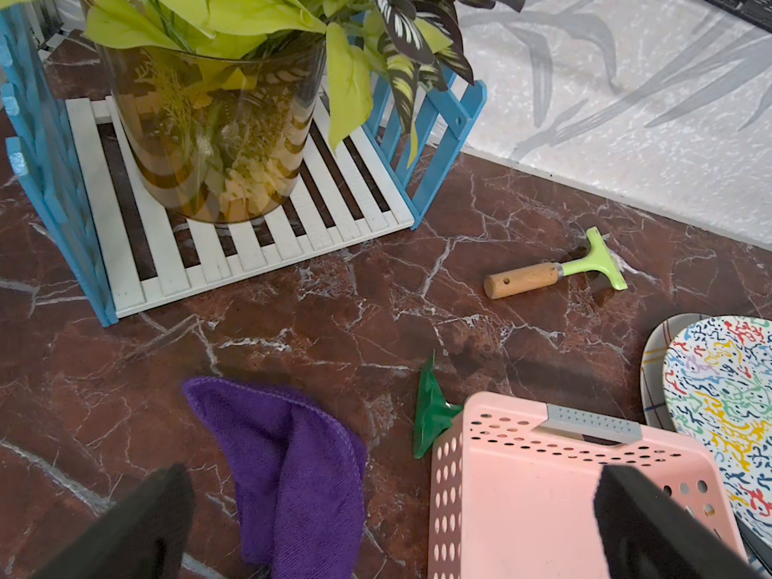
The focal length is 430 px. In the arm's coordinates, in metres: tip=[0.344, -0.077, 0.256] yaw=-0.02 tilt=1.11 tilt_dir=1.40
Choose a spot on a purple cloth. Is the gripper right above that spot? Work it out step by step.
Purple cloth: pixel (294, 454)
Where the gripper would land: (289, 541)
Error right in the image ≈ -0.002 m
Error up in the image ≈ 0.047 m
Image right, in the arm's axes = (cos(yaw), sin(yaw)) = (cos(-0.02), sin(-0.02)) = (1.000, -0.020)
Image up, in the arm's axes = (-sin(yaw), cos(yaw)) = (0.020, 1.000)
Move = error right × image right + error up × image up = -0.002 × (1.000, -0.020) + 0.047 × (0.020, 1.000) = (-0.001, 0.047) m
Target = tip + move = (0.344, -0.077) + (-0.001, 0.047) = (0.343, -0.030) m
Length of the move = √((-0.001)² + 0.047²) = 0.047 m
Lined up (within 0.02 m)? 0.047 ≥ 0.02, so no
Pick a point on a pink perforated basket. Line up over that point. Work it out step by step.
Pink perforated basket: pixel (515, 544)
Where the gripper would land: (289, 541)
Error right in the image ≈ 0.174 m
Error up in the image ≈ 0.002 m
Image right, in the arm's axes = (cos(yaw), sin(yaw)) = (cos(-0.02), sin(-0.02)) = (1.000, -0.020)
Image up, in the arm's axes = (-sin(yaw), cos(yaw)) = (0.020, 1.000)
Move = error right × image right + error up × image up = 0.174 × (1.000, -0.020) + 0.002 × (0.020, 1.000) = (0.174, -0.001) m
Target = tip + move = (0.344, -0.077) + (0.174, -0.001) = (0.518, -0.078) m
Length of the move = √(0.174² + (-0.001)²) = 0.174 m
Lined up to begin with (within 0.02 m)? 0.174 ≥ 0.02, so no
